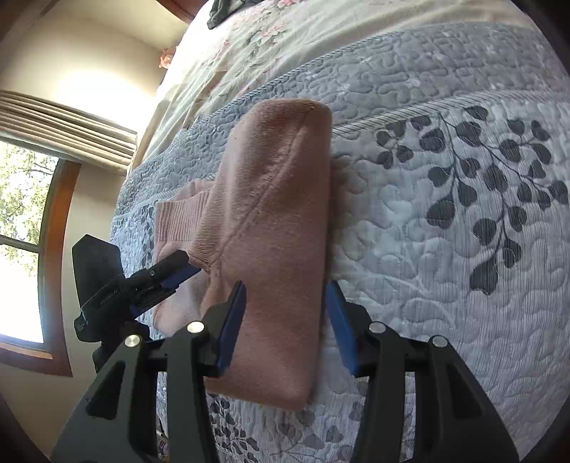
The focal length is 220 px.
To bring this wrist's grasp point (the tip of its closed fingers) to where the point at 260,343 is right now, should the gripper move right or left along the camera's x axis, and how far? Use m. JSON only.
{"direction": "left", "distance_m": 0.023}

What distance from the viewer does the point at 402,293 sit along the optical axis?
0.151m

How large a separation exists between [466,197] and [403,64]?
7.02 inches

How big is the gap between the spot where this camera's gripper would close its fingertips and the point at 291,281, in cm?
4.9

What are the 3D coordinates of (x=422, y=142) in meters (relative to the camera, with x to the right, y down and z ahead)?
(0.127, -0.085, 0.161)

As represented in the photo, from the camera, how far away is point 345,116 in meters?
0.224

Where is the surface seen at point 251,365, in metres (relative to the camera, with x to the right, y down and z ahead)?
(-0.030, 0.116, 0.166)

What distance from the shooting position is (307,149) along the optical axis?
0.181 meters

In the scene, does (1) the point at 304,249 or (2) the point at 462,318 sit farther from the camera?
(1) the point at 304,249

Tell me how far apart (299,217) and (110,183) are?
1506 mm

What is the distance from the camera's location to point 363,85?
0.210 meters

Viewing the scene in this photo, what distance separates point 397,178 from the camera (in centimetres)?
17.6

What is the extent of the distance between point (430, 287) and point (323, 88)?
0.279m

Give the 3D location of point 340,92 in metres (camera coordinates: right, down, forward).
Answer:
(0.070, -0.181, 0.232)

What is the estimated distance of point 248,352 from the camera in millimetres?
169

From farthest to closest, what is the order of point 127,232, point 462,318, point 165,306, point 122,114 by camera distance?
point 122,114
point 127,232
point 165,306
point 462,318

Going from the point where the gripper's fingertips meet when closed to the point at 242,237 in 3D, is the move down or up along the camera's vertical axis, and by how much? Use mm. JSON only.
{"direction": "up", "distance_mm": 34}

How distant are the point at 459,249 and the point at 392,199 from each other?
0.245 feet

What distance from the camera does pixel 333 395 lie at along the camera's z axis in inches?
6.22

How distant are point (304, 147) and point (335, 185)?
0.183 feet

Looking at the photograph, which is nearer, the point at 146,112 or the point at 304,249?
the point at 304,249

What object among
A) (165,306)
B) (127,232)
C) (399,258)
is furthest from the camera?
(127,232)

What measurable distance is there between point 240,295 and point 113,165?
1426 mm

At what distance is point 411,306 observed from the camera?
142mm

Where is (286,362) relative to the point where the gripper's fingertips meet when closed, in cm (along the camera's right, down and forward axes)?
(0.0, 7.6, 3.8)

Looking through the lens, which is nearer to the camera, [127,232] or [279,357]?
[279,357]

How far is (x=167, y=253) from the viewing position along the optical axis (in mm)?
357
